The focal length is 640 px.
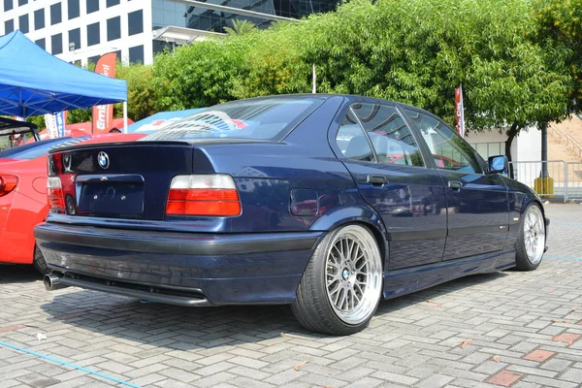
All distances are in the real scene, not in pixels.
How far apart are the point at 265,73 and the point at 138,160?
75.5 feet

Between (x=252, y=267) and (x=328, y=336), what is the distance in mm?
833

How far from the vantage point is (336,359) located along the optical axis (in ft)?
11.2

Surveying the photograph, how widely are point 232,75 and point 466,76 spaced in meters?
13.7

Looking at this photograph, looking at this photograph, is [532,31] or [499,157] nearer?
[499,157]

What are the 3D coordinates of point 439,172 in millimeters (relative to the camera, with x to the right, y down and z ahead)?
(1104, -162, 4746)

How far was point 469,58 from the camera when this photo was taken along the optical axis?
746 inches

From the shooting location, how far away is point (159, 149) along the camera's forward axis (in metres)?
3.48

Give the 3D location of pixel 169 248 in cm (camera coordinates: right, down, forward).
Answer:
(-63, 28, 329)

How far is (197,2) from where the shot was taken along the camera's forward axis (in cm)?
5128

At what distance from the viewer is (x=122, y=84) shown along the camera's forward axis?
38.4ft

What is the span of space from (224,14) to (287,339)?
5227 cm

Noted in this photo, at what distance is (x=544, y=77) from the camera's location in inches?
725

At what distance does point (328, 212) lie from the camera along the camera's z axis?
3701 millimetres

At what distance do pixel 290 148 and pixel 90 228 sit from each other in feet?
4.18

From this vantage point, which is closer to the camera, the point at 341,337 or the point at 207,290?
the point at 207,290

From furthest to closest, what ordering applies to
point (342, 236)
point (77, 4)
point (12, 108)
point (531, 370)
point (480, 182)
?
1. point (77, 4)
2. point (12, 108)
3. point (480, 182)
4. point (342, 236)
5. point (531, 370)

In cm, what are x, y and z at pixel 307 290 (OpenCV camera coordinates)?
(10, 55, 363)

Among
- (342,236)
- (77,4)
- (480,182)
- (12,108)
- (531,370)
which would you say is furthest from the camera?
(77,4)

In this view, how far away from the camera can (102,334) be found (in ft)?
13.2

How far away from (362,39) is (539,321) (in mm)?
16300

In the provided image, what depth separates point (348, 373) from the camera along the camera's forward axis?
10.4 ft

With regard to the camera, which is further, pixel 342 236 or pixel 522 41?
pixel 522 41
